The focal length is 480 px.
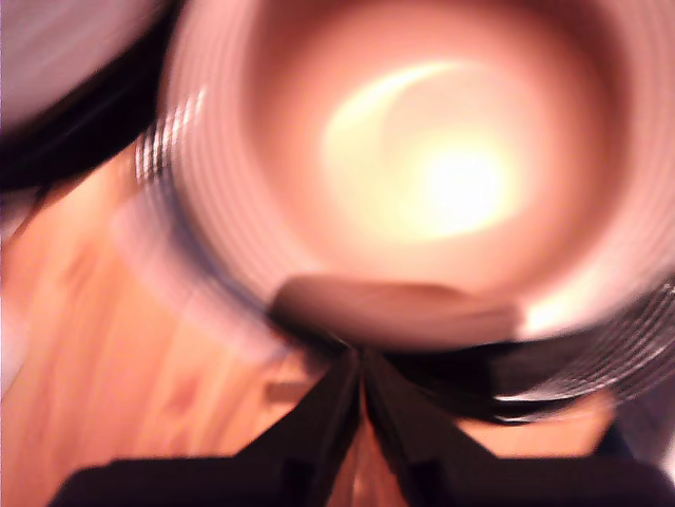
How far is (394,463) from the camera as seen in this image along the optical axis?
0.287 ft

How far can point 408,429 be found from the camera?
8.7cm

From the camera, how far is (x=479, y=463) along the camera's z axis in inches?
2.26

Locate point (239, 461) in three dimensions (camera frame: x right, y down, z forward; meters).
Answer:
(-0.012, 0.026, 0.059)

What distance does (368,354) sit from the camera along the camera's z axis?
0.416 feet

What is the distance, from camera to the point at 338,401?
10.0cm

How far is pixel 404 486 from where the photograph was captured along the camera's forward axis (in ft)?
0.260

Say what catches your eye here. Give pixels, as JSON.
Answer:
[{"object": "pot", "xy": [443, 190]}]

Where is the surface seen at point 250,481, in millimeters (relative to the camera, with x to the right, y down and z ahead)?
(-11, 27, 56)

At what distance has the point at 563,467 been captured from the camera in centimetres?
5.5

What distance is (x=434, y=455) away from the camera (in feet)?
0.257
